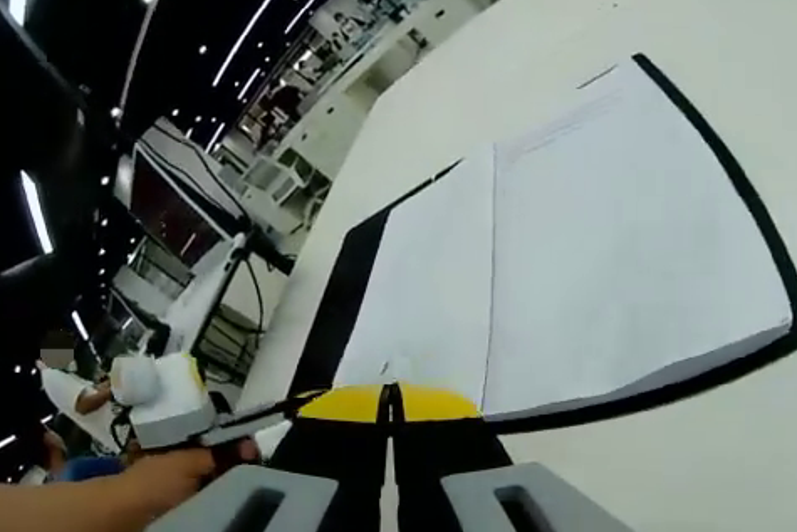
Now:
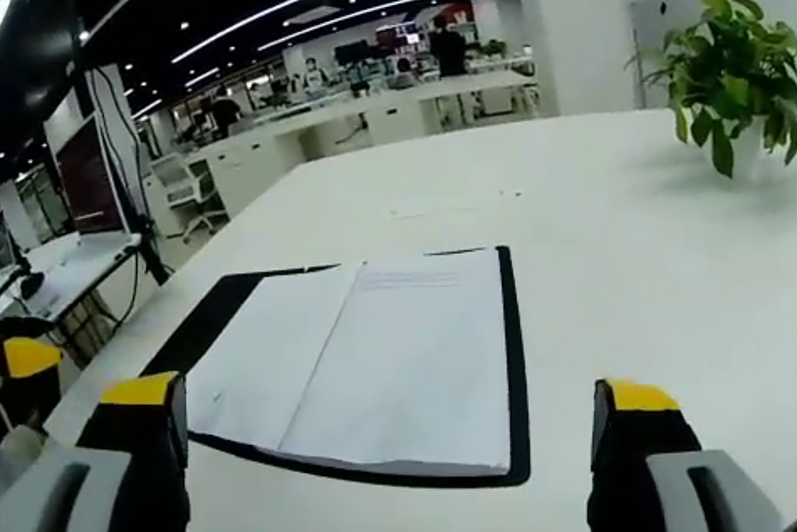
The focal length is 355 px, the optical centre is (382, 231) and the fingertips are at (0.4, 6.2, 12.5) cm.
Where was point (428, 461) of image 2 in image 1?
[700, 353]
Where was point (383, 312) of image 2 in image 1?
[547, 177]
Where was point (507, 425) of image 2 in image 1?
[770, 258]
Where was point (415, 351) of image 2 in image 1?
[611, 203]
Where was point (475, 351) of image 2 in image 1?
[683, 172]
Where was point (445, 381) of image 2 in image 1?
[668, 226]
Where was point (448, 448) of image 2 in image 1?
[718, 326]
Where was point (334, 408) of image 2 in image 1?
[540, 324]
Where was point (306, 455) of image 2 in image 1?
[529, 408]
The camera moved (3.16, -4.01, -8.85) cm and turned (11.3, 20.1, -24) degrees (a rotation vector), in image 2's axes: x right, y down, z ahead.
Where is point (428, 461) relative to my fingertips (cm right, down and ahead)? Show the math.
In image 1: (700, 353)
Lens distortion: too large to triangulate
Depth ≈ 20.9 cm
Right of the camera ≈ 3.2 cm
Down from the camera ≈ 16.0 cm
Offset = (right, down, depth) - fingertips = (3.2, 16.0, 20.9) - (0.4, 6.2, 12.5) = (2.8, 9.8, 8.4) cm
Between the fingers? no
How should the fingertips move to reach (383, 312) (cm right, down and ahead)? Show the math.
In image 1: (547, 177)
Lens distortion: too large to triangulate
Depth ≈ 39.1 cm
Right of the camera ≈ 0.1 cm
Down from the camera ≈ 9.1 cm
Offset = (right, down, depth) - fingertips = (0.1, 9.1, 39.1) - (0.4, 6.2, 12.5) = (-0.3, 2.9, 26.6) cm
Between the fingers? no
